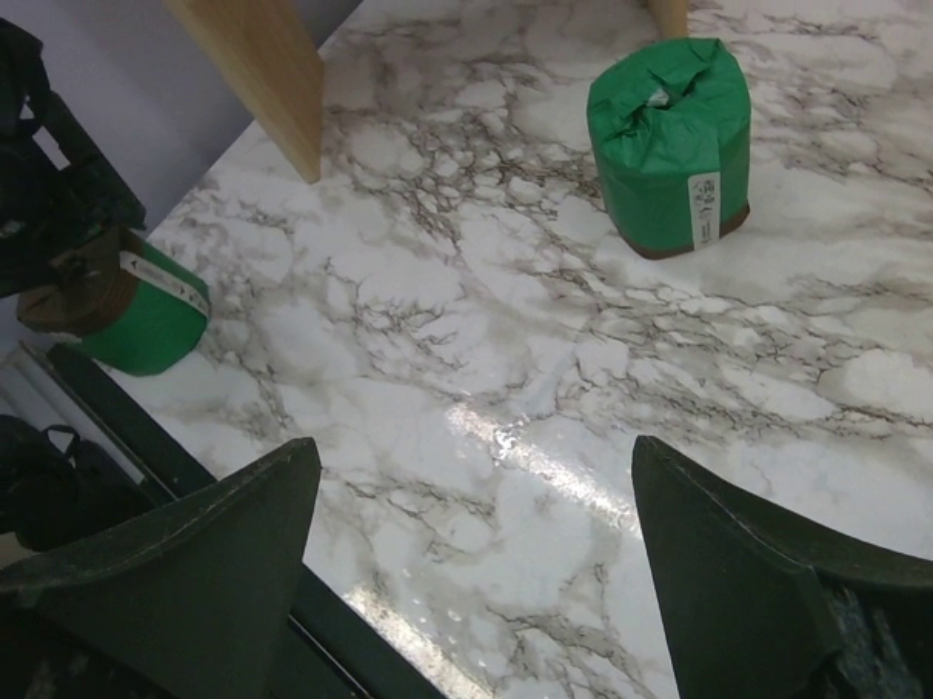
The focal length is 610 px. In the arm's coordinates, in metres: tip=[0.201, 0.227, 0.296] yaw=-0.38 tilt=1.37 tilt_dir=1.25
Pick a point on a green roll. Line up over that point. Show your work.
Green roll: pixel (668, 108)
Spot straight below the gripper: (613, 601)
Offset right in the image: about 0.081 m
Offset up in the image: about 0.279 m
Image right, in the arm's axes = (cos(yaw), sin(yaw)) = (cos(-0.38), sin(-0.38)) = (0.929, -0.371)
Image up, in the arm's axes = (-sin(yaw), cos(yaw)) = (0.371, 0.929)
Move = offset right * image right + offset up * image up = 0.081 * (0.929, -0.371) + 0.279 * (0.371, 0.929) = (0.179, 0.229) m
New position = tip + move = (0.201, 0.227) + (0.179, 0.229) = (0.380, 0.456) m
Distance to move = sqrt(0.179^2 + 0.229^2) = 0.291 m
Lined up before moving (within 0.02 m)? 0.291 >= 0.02, so no
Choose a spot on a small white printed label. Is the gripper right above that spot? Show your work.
Small white printed label: pixel (702, 185)
Spot straight below the gripper: (613, 601)
Offset right in the image: about 0.095 m
Offset up in the image: about 0.237 m
Image right, in the arm's axes = (cos(yaw), sin(yaw)) = (cos(-0.38), sin(-0.38)) = (0.929, -0.371)
Image up, in the arm's axes = (-sin(yaw), cos(yaw)) = (0.371, 0.929)
Move = offset right * image right + offset up * image up = 0.095 * (0.929, -0.371) + 0.237 * (0.371, 0.929) = (0.176, 0.185) m
New position = tip + move = (0.201, 0.227) + (0.176, 0.185) = (0.377, 0.412) m
Distance to move = sqrt(0.176^2 + 0.185^2) = 0.255 m
Lined up (within 0.02 m)? 0.255 >= 0.02, so no
